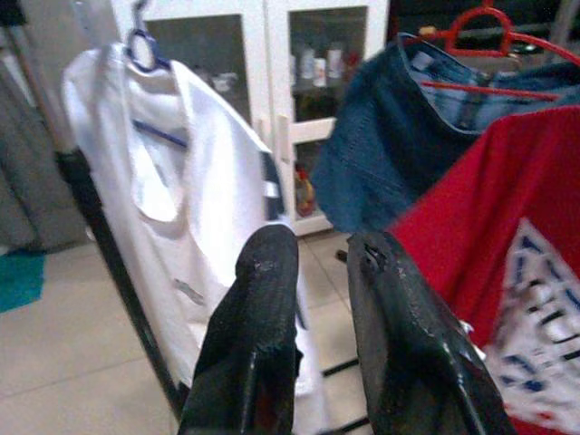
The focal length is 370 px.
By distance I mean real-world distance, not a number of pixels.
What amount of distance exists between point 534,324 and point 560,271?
0.065 metres

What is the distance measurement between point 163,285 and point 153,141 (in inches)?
7.32

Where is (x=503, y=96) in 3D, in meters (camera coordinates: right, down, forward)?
(0.289, -0.164, 0.494)

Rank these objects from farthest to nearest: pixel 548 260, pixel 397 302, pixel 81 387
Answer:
pixel 81 387, pixel 548 260, pixel 397 302

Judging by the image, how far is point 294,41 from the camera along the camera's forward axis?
0.954 m

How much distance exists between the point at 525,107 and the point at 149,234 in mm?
505

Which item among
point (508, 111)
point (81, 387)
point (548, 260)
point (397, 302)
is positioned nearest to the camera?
point (397, 302)

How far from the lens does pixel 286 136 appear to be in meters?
1.028

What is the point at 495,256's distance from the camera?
1.218 feet

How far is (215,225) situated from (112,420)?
26.66 inches

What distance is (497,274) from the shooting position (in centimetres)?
38.2

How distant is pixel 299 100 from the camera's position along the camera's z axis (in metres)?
1.039

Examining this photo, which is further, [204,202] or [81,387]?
[81,387]

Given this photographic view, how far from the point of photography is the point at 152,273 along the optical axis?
1.491ft

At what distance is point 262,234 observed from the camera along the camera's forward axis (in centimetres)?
9.4

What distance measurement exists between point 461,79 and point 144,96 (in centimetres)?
42.4

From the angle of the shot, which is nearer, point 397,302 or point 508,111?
point 397,302

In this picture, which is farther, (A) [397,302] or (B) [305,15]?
(B) [305,15]

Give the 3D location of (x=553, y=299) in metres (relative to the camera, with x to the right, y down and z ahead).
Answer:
(0.249, 0.078, 0.345)

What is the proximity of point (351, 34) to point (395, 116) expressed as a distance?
1.864 ft

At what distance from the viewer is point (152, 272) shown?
0.454m

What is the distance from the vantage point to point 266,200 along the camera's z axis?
353mm

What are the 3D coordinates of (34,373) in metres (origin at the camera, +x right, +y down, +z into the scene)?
(-0.609, 0.373, 0.872)
